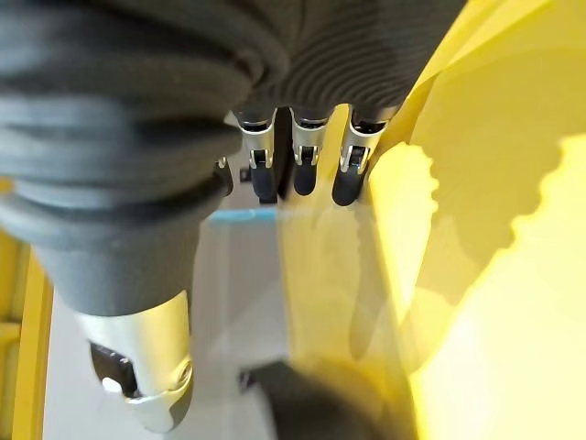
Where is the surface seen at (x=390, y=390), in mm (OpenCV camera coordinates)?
(63, 88, 164)

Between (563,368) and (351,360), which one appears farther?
(351,360)

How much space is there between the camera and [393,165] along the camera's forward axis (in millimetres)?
170

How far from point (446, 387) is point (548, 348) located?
4.8 centimetres

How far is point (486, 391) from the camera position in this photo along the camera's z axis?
0.117m

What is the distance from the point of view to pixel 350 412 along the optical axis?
5.46 inches

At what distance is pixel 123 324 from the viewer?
7.7 centimetres

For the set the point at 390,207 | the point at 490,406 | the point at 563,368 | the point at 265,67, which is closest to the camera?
the point at 265,67

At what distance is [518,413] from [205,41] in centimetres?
15.1

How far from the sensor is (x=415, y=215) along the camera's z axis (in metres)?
0.155

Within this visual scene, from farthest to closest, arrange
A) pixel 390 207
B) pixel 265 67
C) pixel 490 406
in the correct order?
pixel 390 207
pixel 490 406
pixel 265 67

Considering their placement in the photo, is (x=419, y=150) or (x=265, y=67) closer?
(x=265, y=67)

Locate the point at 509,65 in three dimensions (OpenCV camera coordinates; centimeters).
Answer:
(9.1, -6.7, 11.4)

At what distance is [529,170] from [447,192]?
0.034 metres

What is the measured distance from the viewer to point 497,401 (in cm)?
11.3

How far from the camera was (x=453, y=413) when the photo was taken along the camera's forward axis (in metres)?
0.128

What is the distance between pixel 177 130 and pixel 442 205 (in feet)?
0.431

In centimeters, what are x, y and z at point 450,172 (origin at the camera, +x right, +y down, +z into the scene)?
(8.1, -2.9, 13.7)

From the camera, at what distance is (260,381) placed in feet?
0.459

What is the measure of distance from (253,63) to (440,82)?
12.9 cm

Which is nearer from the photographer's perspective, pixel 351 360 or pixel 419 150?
pixel 419 150

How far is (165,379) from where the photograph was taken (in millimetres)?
96

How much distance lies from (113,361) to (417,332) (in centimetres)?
13.7
